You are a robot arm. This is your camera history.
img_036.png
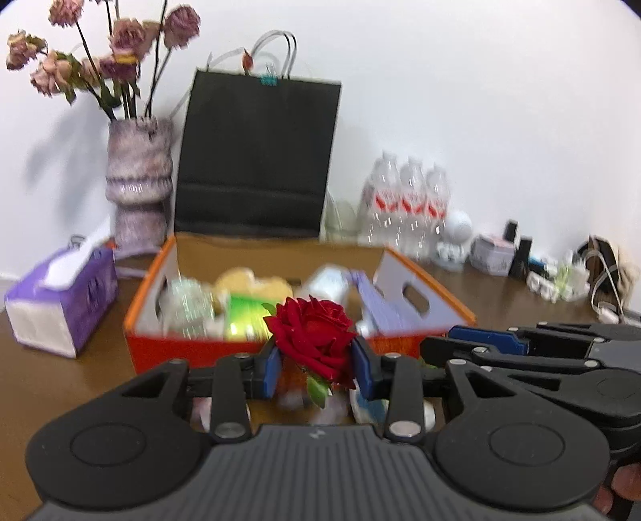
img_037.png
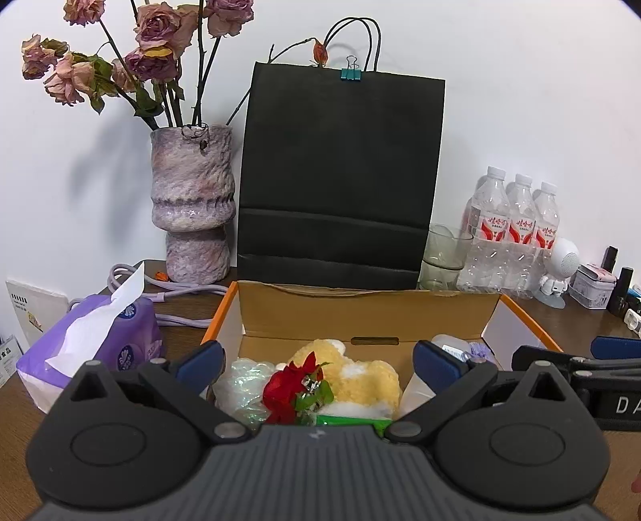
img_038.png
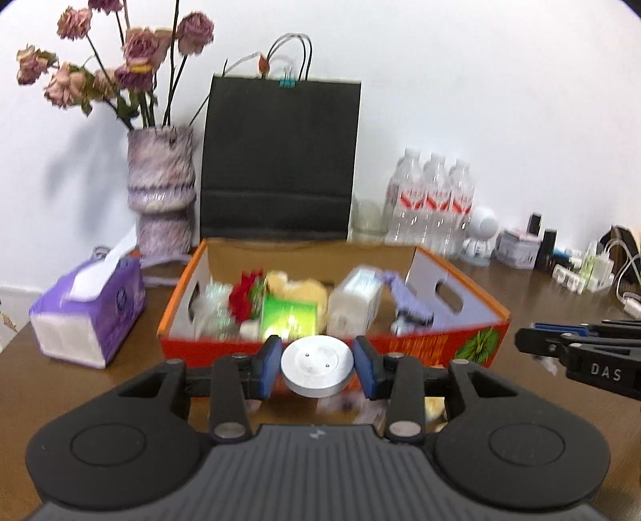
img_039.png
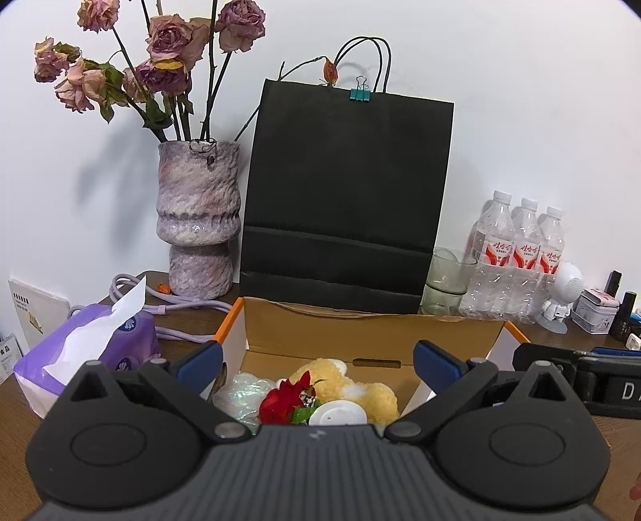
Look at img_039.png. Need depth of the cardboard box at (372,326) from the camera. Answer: 31.6 cm
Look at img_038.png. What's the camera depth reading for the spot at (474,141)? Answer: 57.6 cm
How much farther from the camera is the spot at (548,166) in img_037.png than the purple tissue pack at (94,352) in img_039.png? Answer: 25.8 cm
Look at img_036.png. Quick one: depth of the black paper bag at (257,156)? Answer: 45.0 cm
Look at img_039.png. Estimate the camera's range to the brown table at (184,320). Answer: 37.4 cm
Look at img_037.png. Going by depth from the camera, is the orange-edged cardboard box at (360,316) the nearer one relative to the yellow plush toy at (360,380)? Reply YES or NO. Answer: NO
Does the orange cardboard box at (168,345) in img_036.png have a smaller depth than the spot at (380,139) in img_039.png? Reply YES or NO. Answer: YES
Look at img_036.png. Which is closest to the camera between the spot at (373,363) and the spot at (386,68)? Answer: the spot at (373,363)
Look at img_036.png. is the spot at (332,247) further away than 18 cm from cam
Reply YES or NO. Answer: YES
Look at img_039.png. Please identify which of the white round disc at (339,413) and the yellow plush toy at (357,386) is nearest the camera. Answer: the white round disc
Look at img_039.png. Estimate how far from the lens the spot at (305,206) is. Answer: 37.1 cm
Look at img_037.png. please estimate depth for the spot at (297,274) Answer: 40.4 cm
